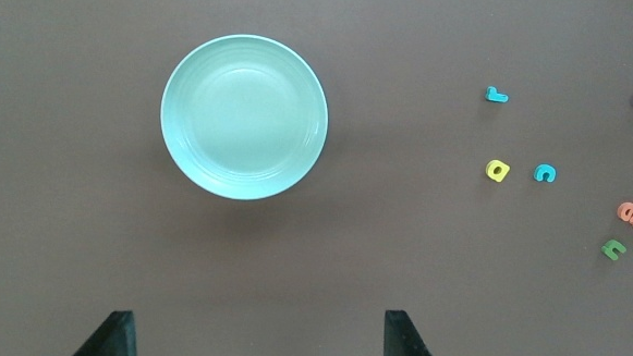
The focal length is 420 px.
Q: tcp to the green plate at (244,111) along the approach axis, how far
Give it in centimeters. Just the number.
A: 36.7
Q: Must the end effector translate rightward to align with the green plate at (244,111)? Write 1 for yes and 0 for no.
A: 0
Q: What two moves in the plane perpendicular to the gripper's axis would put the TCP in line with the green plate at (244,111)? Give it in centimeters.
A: left: 4.4 and up: 9.1
